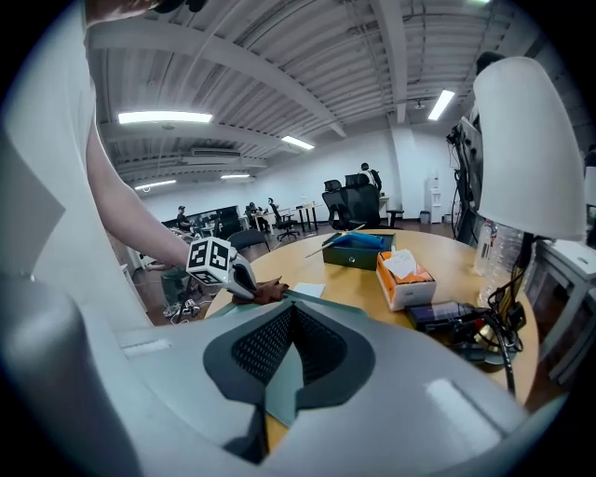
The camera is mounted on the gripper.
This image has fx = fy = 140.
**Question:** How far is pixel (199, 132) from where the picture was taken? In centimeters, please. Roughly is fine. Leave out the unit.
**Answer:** 220

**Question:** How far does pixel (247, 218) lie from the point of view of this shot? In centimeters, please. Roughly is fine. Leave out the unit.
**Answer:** 434

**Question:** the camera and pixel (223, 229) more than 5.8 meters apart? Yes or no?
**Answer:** No.

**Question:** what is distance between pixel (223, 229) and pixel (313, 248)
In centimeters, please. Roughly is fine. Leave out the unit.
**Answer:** 380

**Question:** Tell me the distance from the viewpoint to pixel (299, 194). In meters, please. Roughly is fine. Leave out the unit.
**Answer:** 4.77

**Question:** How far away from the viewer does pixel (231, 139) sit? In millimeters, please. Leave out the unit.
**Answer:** 2867

